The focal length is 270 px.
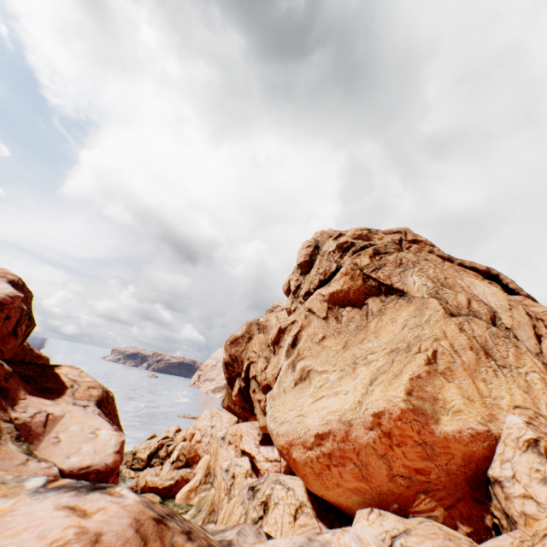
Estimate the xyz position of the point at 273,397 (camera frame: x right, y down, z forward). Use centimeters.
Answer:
(3, 785, 1738)

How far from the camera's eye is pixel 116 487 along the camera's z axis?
4168 mm

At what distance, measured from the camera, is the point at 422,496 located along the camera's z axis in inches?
515

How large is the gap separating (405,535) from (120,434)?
18922mm

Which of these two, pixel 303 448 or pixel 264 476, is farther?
pixel 264 476

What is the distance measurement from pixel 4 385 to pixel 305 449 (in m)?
20.2

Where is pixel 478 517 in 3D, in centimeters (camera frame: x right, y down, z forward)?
(945, 1127, 1263)

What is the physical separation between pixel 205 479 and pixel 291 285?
105 ft

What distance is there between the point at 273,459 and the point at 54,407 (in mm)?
17917

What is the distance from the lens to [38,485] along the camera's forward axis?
3.79 meters

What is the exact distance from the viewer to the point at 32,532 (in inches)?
119

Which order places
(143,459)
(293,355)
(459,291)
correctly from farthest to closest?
1. (143,459)
2. (459,291)
3. (293,355)

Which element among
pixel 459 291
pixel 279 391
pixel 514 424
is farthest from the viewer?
pixel 459 291

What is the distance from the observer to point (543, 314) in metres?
23.7

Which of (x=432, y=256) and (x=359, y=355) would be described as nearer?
(x=359, y=355)

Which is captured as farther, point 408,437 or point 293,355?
point 293,355

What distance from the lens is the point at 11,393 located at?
18.4m

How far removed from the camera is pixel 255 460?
25.0 metres

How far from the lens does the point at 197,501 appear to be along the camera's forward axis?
105 feet

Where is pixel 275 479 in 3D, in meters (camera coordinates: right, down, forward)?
(0.13, 12.57, 16.66)

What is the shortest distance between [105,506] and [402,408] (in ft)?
44.0

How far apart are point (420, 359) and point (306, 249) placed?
1598 cm

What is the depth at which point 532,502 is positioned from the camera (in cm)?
1056
